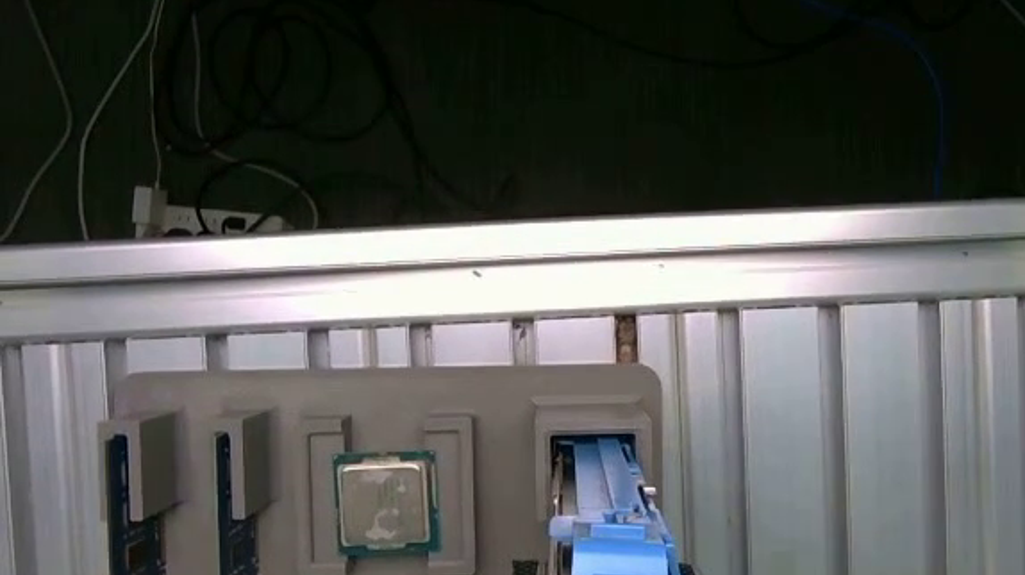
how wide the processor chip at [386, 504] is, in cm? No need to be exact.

~4 cm

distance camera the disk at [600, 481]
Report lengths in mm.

~189 mm

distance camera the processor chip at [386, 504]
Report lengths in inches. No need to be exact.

~10 in

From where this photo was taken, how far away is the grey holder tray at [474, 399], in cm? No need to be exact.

~27 cm

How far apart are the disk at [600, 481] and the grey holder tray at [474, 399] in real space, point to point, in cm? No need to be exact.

~9 cm

